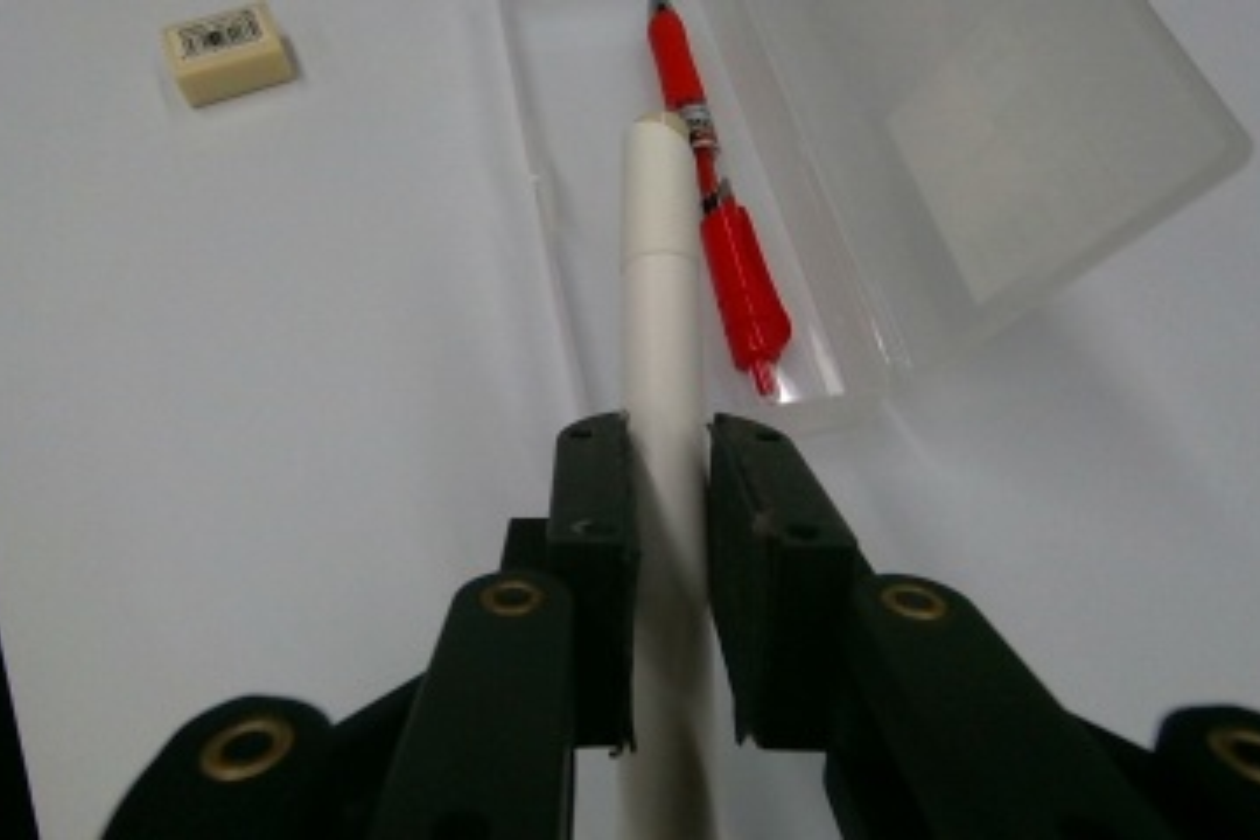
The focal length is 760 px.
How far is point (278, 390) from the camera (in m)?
0.189
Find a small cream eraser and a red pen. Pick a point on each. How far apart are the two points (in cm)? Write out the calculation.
Small cream eraser: at (229, 57), depth ≈ 22.3 cm
Red pen: at (754, 316), depth ≈ 18.8 cm
Difference across the image ≈ 16.8 cm
Depth difference = 22.3 - 18.8 = 3.5 cm
Distance = √(difference across the image² + depth difference²) = √(16.8² + 3.5²) = 17.2 cm
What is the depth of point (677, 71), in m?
0.225
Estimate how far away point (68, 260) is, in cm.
20.5
